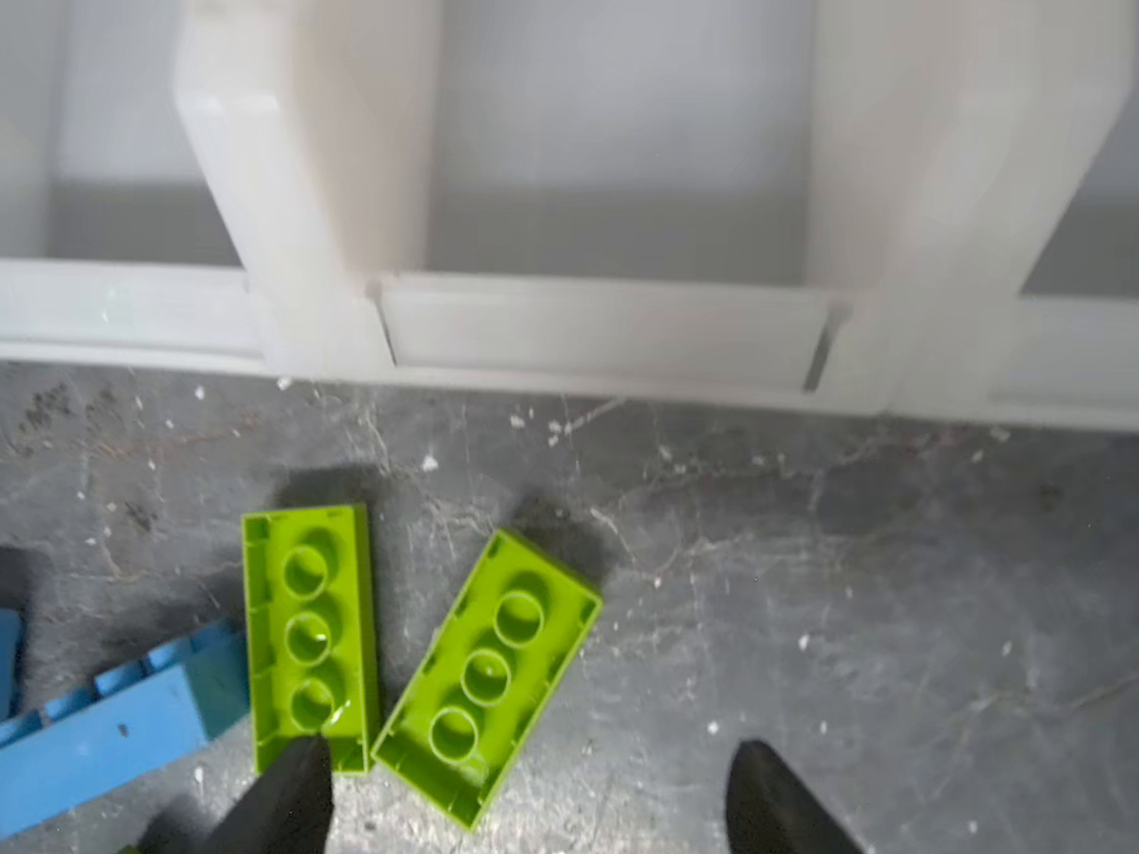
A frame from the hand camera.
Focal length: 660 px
### The studs-up blue brick at (124,726) needs to end up where the green brick at (523,616) is; how far left/right, up/down and forward/back should it go by the camera's axes?
Right by 0.096 m, up by 0.023 m, forward by 0.005 m

### Does the green brick at (523,616) measure over 0.02 m across?
Yes

